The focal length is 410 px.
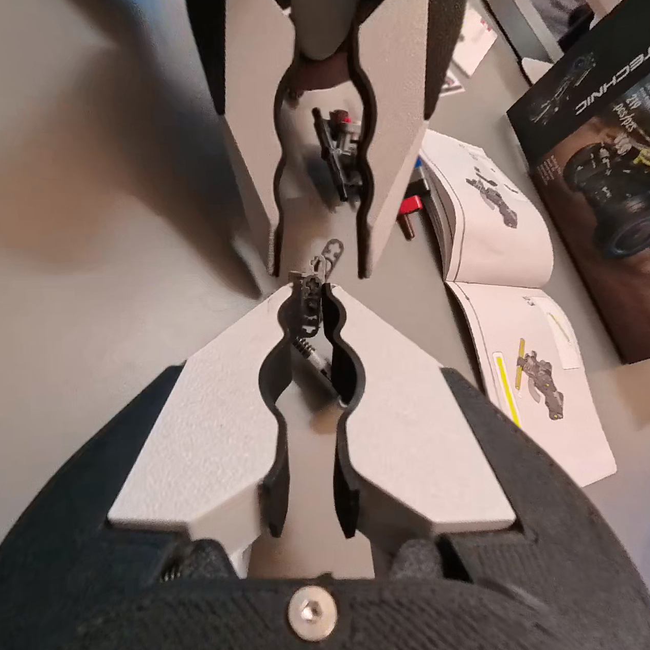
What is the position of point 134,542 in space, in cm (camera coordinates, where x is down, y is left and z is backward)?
(3.2, 2.8, -6.0)

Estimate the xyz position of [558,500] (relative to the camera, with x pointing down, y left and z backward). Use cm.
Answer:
(2.8, -3.7, -6.8)

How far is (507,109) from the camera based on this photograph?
1.380 ft

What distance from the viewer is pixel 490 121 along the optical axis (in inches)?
15.42

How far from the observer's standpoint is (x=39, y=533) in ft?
0.197

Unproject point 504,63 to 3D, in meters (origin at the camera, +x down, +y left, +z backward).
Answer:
(-0.292, -0.197, -0.467)

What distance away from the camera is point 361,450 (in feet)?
0.246

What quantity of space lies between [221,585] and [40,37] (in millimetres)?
237

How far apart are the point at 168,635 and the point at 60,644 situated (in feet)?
0.039

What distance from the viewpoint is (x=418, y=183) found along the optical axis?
255mm

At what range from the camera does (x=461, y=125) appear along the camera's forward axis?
0.357 m

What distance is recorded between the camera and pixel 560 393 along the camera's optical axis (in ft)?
0.891

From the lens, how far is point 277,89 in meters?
0.151

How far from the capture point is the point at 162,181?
18.5cm
